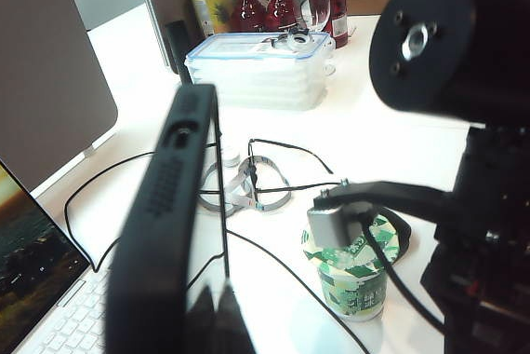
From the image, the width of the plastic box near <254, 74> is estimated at 0.16 m.
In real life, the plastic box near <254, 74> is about 0.28 m long.
